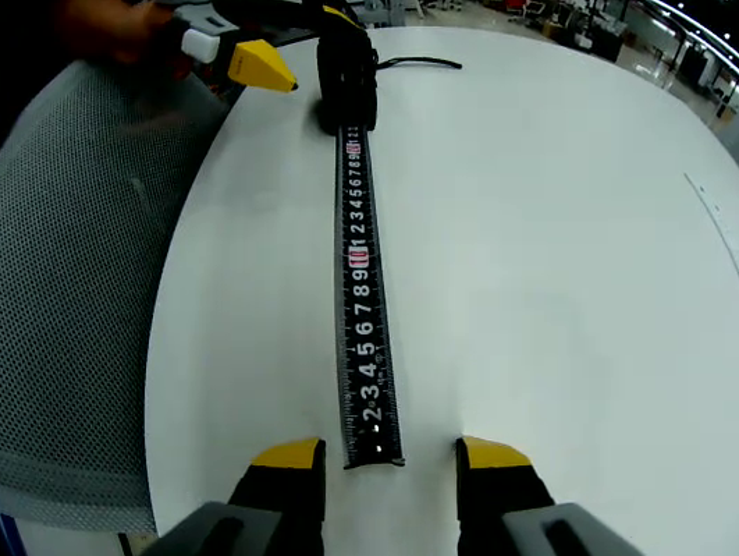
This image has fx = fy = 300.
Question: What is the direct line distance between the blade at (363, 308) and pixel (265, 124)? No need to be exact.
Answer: 24 cm

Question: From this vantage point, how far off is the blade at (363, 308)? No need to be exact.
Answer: 14 cm

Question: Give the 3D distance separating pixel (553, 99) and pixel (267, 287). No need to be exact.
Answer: 37 cm

